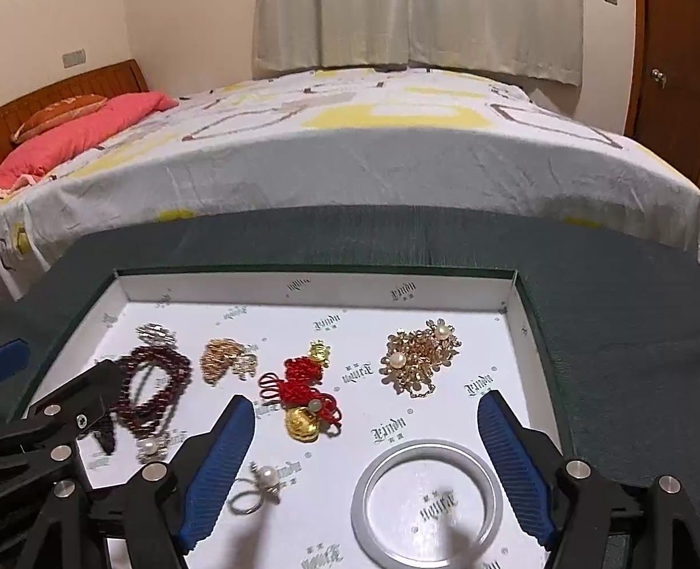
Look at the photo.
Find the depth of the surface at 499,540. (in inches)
4.6 inches

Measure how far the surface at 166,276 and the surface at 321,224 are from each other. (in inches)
7.4 inches

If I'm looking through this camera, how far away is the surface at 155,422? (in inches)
7.0 inches

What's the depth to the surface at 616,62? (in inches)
46.4 inches

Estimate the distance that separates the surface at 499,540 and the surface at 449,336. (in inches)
4.8 inches

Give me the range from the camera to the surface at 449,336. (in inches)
8.0 inches

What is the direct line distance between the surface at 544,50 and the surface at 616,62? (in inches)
19.0 inches

